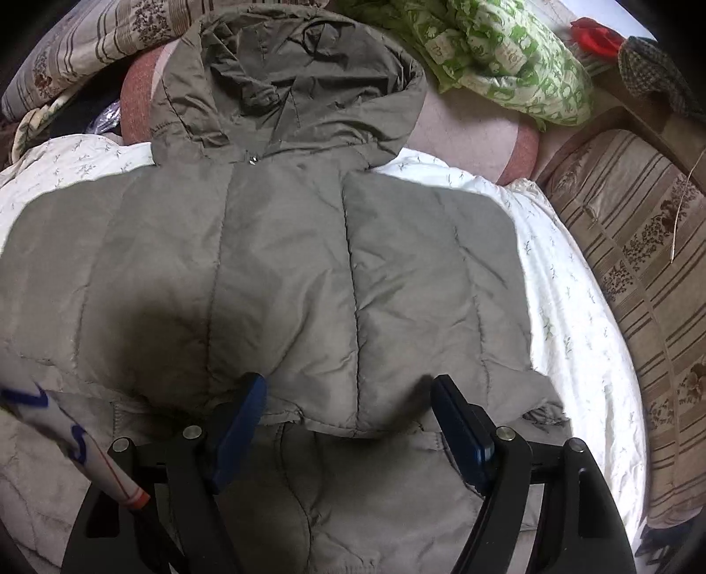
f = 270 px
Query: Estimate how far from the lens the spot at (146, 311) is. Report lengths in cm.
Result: approx. 9.4 centimeters
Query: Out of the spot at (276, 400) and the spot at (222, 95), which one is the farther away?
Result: the spot at (222, 95)
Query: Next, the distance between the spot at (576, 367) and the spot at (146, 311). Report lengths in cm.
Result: approx. 36.2 centimeters
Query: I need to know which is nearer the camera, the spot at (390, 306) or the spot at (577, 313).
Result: the spot at (390, 306)
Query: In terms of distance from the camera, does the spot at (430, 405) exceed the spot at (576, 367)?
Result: no
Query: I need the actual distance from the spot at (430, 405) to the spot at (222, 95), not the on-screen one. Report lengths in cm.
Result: approx. 35.7 centimeters
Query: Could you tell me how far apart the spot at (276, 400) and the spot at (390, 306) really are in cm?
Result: approx. 6.8 centimeters
